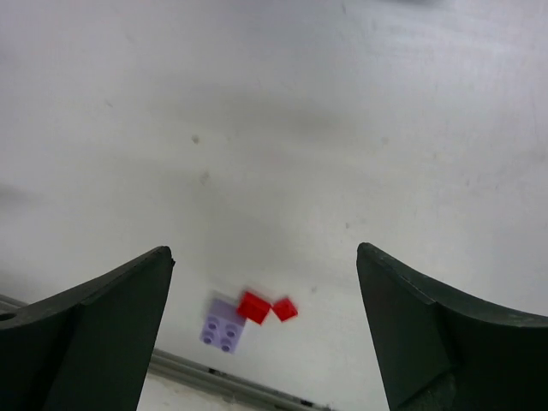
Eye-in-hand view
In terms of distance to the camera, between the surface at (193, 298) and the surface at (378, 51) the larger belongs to the surface at (193, 298).
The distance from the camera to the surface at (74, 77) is 244 mm.
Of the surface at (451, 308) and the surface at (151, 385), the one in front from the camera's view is the surface at (451, 308).
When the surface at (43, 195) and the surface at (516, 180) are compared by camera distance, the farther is the surface at (43, 195).
